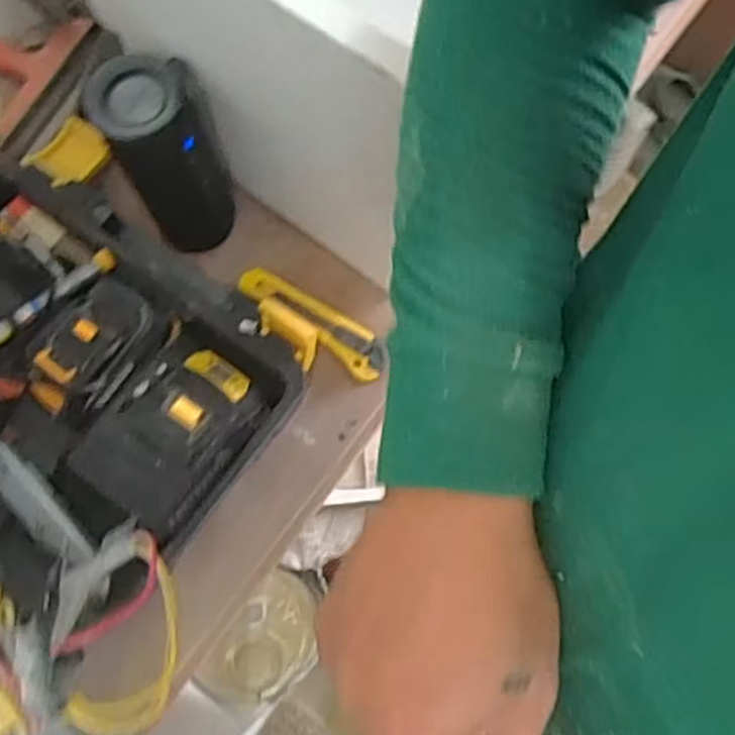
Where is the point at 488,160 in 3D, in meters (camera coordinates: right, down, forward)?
(0.044, -0.076, 0.281)

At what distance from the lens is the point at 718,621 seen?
0.753 feet

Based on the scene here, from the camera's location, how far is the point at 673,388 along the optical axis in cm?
22.5

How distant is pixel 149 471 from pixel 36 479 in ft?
0.299

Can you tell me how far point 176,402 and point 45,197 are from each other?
226mm

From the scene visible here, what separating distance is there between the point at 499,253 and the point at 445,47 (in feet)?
0.264

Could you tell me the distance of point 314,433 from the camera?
640mm

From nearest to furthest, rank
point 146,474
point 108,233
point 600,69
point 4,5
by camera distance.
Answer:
point 600,69
point 146,474
point 108,233
point 4,5

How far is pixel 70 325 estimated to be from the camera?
60.8 cm

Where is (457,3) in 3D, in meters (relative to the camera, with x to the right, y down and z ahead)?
(0.033, -0.135, 0.285)

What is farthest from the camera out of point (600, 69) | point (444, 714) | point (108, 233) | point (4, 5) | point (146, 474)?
point (4, 5)

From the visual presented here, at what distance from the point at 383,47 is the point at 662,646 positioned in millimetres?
308

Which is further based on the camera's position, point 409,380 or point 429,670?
point 409,380

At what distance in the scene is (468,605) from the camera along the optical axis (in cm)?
26.9

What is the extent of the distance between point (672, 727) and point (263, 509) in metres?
0.418

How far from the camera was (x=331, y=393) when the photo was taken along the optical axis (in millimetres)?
648

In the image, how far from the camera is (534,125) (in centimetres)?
28.1

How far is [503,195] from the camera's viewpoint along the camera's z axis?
0.925ft

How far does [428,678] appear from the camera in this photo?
0.260 meters

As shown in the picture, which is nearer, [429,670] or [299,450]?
[429,670]

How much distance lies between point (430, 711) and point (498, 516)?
0.230 feet

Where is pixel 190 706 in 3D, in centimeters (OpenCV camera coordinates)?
(-20.1, 38.5, 87.4)

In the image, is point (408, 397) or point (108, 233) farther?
point (108, 233)
